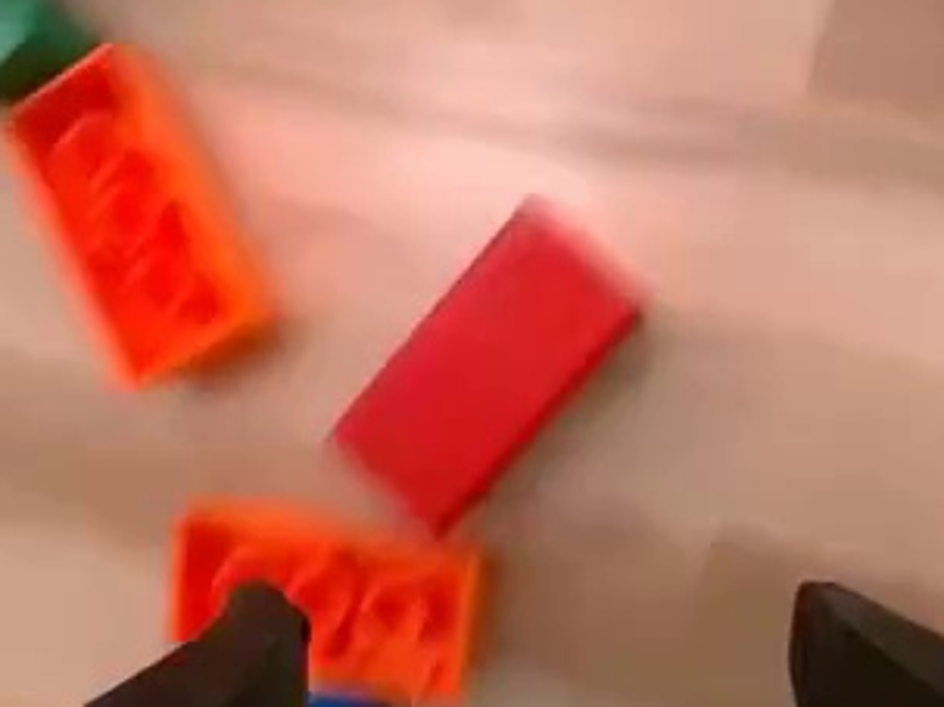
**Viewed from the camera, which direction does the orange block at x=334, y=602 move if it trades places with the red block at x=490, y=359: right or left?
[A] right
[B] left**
[A]

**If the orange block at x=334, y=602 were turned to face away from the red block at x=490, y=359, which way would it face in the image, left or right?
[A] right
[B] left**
[B]

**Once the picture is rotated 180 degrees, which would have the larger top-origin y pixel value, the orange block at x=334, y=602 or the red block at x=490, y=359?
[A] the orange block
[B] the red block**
[B]

